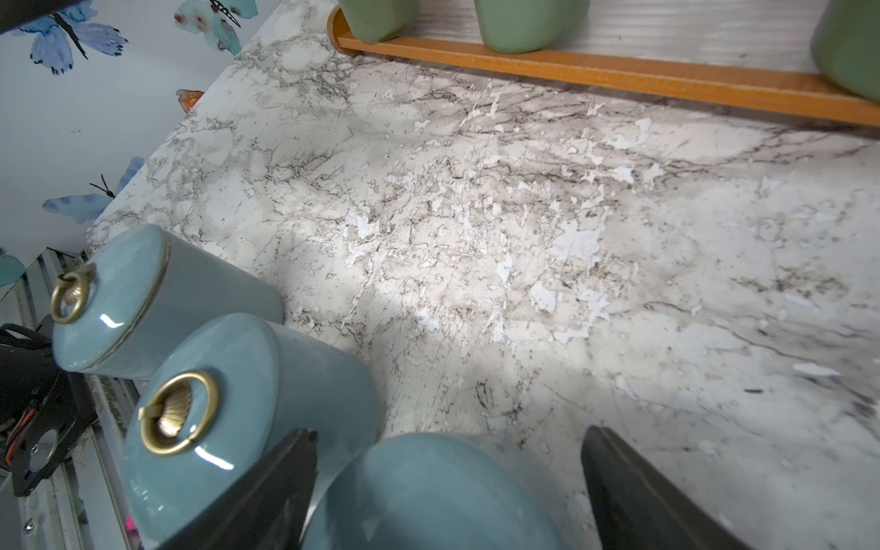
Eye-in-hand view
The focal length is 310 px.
The pale blue canister at (252, 381): left or right of the hand? left
State the distance between the gripper fingertips and the sage green canister at (520, 25). In centimeters, please. A rough figure will do. about 23 cm
What is the projected distance from the fingertips to the pale blue canister at (252, 381) along the approach direction, in centimeters? A rough figure will do. about 2 cm
